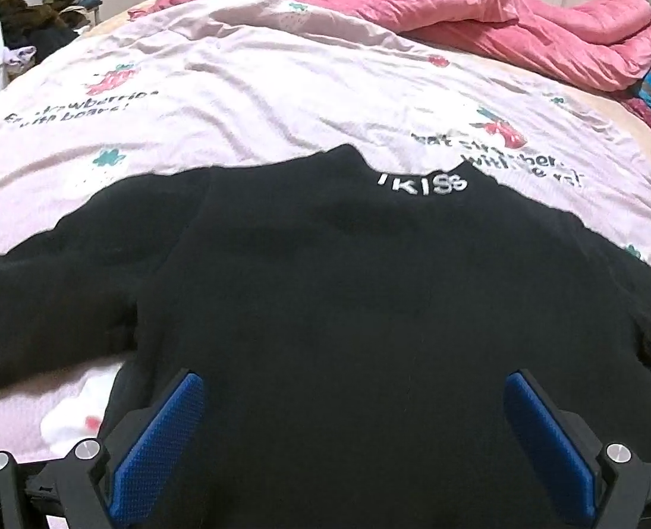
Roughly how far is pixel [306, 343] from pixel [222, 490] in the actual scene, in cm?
9.4 cm

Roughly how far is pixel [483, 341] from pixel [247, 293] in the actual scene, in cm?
15.2 cm

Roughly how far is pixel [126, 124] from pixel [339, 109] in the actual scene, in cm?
25.2 cm

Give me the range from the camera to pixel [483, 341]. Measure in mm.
217 mm

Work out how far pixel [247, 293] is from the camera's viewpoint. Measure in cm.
21.8 cm

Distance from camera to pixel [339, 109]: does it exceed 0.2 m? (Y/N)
Y

